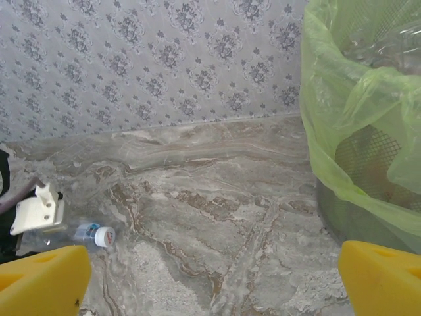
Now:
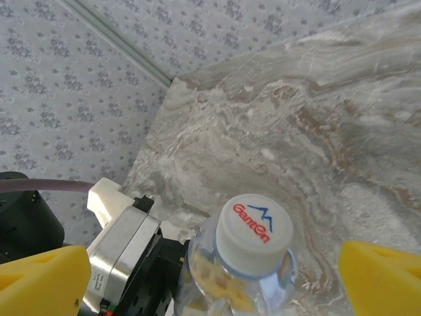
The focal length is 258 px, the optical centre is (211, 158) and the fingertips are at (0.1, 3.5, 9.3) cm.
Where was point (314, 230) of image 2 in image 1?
[111, 281]
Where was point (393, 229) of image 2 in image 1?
[160, 270]
